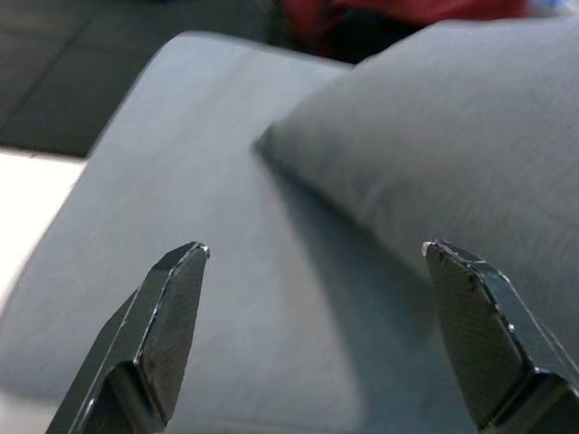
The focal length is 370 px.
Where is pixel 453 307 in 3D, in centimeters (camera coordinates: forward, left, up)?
(9.3, -4.2, -2.3)

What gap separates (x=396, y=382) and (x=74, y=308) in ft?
0.869

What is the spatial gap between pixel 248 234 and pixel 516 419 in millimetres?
307

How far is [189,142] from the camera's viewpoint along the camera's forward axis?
447mm

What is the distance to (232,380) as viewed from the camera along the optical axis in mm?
285

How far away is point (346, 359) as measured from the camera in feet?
0.964

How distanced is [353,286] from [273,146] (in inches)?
7.09

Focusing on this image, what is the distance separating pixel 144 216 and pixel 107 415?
0.323m

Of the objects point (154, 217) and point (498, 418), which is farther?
point (154, 217)

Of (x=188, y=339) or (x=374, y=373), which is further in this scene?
(x=374, y=373)

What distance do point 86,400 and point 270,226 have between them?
0.314m

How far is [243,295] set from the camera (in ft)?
1.070

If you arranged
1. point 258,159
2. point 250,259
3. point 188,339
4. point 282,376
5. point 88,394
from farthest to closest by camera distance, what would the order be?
1. point 258,159
2. point 250,259
3. point 282,376
4. point 188,339
5. point 88,394

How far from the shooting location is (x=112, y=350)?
6.9 centimetres

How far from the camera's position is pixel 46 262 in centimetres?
32.5

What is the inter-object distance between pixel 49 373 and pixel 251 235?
0.197 m

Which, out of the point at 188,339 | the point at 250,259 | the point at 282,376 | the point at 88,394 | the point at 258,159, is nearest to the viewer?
the point at 88,394

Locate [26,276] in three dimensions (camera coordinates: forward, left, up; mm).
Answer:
(319, 224, -53)

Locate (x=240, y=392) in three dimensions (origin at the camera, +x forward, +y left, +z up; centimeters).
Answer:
(28.0, 3.6, -13.5)

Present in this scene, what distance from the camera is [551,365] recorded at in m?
0.065

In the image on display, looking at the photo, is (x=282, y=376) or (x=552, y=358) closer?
(x=552, y=358)

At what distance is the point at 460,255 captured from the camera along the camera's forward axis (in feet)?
0.320

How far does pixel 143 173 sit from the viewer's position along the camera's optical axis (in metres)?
0.401
